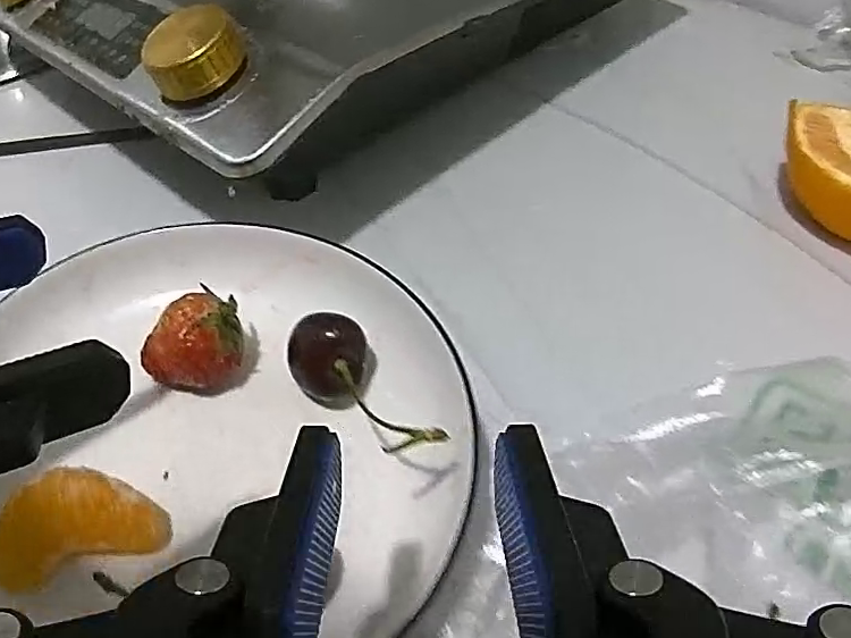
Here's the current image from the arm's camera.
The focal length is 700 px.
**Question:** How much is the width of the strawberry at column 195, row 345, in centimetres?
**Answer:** 3.1 centimetres

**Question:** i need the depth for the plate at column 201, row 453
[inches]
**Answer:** 8.3 inches

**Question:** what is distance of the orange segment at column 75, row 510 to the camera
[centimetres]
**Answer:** 17.7 centimetres

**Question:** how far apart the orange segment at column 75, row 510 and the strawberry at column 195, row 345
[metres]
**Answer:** 0.066 metres

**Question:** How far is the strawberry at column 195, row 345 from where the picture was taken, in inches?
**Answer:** 8.4 inches

